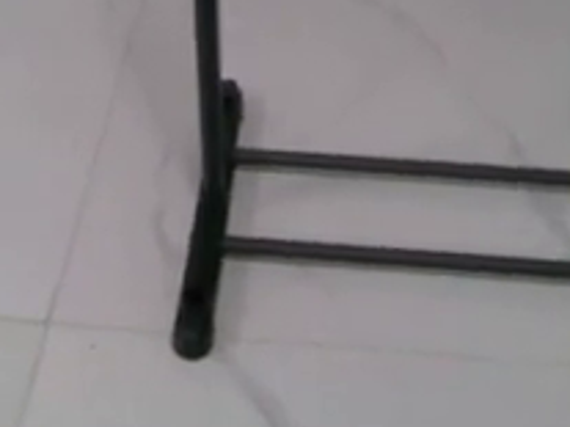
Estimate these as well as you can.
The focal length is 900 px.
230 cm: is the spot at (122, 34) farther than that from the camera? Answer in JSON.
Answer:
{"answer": false}
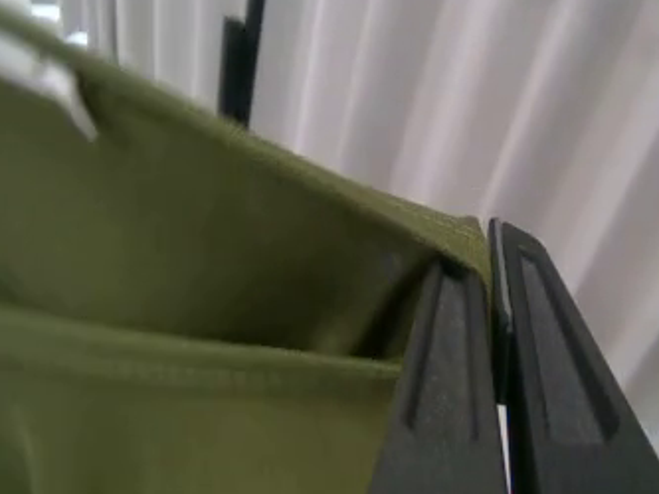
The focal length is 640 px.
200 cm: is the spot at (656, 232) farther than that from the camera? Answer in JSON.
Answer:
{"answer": false}
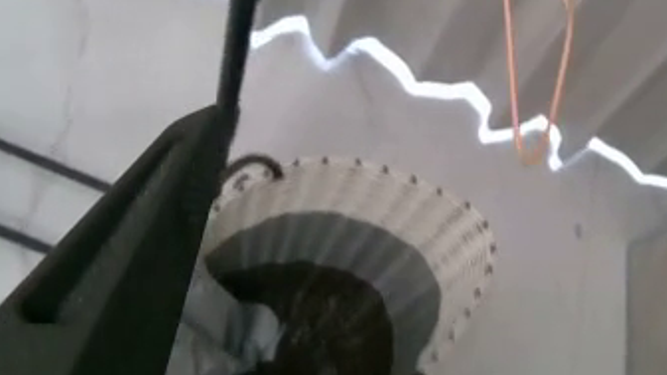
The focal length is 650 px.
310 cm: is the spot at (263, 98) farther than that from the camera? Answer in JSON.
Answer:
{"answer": false}
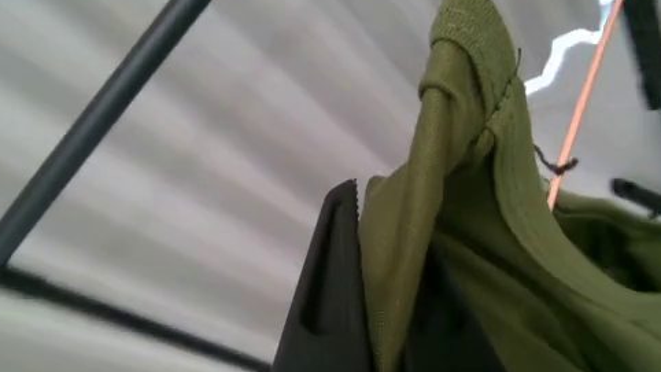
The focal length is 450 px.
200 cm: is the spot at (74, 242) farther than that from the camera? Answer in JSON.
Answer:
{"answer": false}
